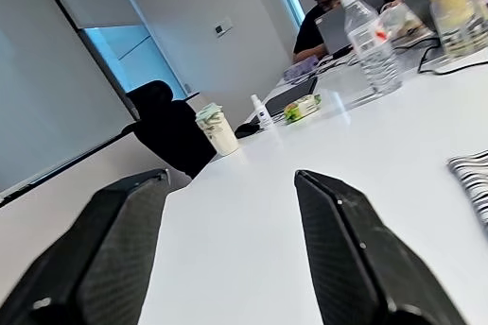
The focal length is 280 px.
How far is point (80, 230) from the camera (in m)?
0.06
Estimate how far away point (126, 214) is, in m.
0.07
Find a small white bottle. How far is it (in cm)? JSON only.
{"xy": [262, 112], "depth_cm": 92.2}
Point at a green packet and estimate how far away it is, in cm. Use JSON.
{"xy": [299, 109], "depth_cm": 82.7}
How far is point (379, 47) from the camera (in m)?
0.60
